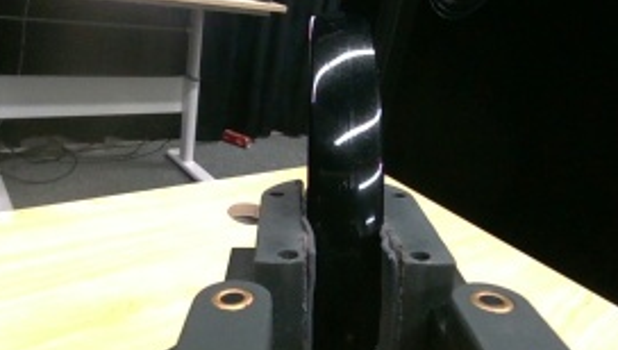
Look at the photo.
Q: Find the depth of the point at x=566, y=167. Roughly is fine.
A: 80 centimetres.
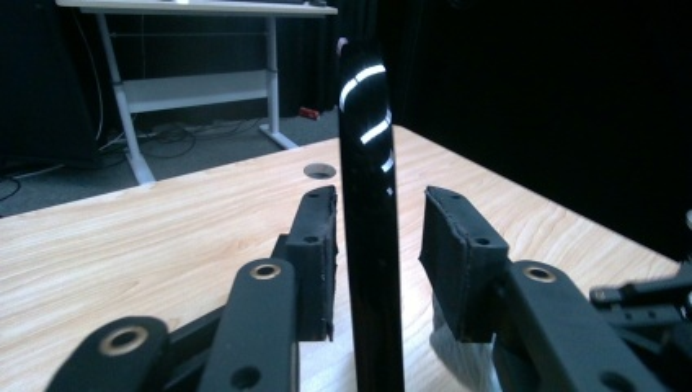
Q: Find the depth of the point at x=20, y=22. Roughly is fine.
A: 114 centimetres.
